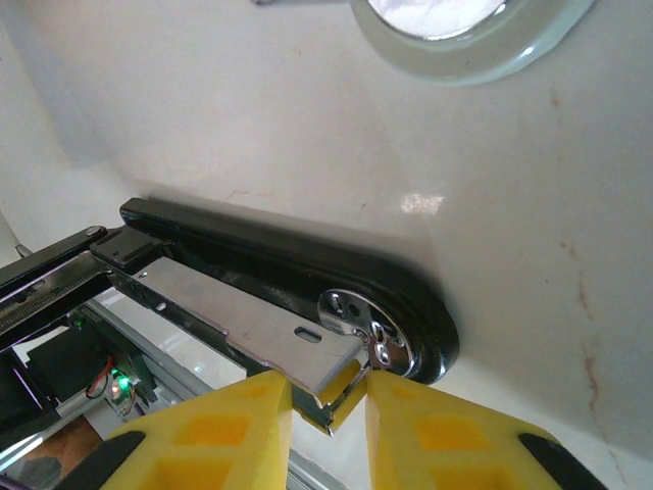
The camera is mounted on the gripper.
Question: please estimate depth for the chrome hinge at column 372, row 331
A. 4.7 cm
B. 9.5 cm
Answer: B

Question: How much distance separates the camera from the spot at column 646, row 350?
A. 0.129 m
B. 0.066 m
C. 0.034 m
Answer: B

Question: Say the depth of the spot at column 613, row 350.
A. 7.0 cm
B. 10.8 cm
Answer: A

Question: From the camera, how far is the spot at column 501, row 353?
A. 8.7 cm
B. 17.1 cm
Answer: A

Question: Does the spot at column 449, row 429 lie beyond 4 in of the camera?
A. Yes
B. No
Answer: B

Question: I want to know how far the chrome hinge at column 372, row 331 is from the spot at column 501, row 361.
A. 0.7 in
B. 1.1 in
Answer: B

